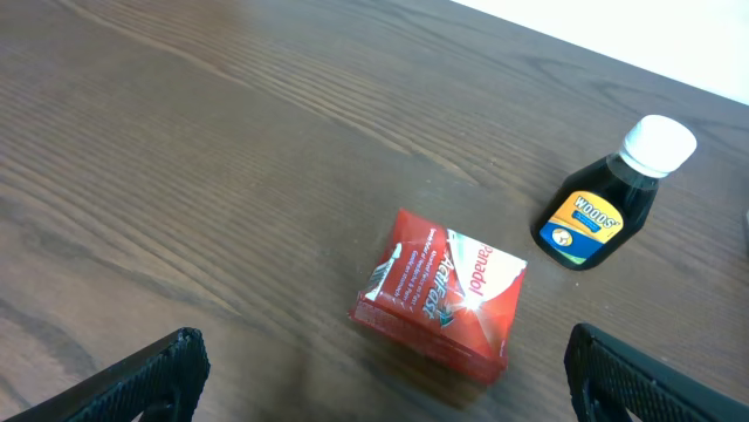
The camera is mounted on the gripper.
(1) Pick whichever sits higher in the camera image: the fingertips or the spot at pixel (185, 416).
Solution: the fingertips
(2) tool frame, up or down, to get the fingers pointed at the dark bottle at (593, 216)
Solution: down
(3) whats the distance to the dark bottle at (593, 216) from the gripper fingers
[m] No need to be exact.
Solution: 0.20m
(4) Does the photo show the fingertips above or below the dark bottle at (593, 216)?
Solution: below
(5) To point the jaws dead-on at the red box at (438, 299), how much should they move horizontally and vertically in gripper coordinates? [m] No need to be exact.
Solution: right: 0.03m / down: 0.06m
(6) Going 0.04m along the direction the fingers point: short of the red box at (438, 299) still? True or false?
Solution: true
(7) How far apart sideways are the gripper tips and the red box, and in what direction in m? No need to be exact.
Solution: right: 0.03m
